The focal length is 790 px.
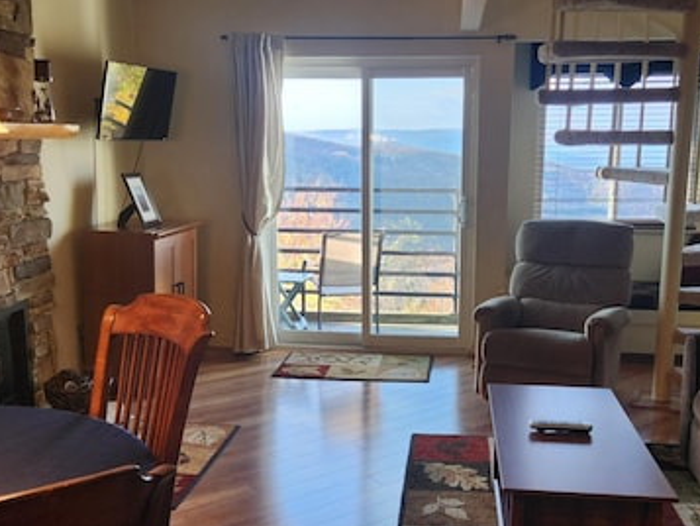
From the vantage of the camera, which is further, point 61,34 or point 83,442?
point 61,34

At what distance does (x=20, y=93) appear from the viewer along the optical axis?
398cm

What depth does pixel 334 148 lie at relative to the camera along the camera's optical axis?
5.46 metres

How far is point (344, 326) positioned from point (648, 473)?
11.7 ft

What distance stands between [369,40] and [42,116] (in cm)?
234

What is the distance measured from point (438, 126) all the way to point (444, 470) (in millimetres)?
2651

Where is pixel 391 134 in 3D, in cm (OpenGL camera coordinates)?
(28, 87, -537)

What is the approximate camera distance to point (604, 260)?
460 cm

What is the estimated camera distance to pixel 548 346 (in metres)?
4.08

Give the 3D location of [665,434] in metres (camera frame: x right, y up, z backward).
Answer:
(1.59, -0.87, -3.90)

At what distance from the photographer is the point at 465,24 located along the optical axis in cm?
500

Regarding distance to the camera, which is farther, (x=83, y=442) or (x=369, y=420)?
(x=369, y=420)

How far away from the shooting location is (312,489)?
326 centimetres

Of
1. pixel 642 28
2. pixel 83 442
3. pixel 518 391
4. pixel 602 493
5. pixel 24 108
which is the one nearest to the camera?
pixel 83 442

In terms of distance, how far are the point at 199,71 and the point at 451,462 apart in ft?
10.6

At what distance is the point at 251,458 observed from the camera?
3598mm

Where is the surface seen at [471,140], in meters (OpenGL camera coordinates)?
(0.82, 0.82, -5.29)

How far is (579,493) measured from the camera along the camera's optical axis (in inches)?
84.8

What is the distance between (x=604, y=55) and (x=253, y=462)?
2815mm

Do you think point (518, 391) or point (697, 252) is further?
point (697, 252)

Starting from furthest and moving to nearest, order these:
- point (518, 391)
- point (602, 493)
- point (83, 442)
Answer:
point (518, 391), point (602, 493), point (83, 442)

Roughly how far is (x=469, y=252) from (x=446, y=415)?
1508mm

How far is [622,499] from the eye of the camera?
7.00 ft
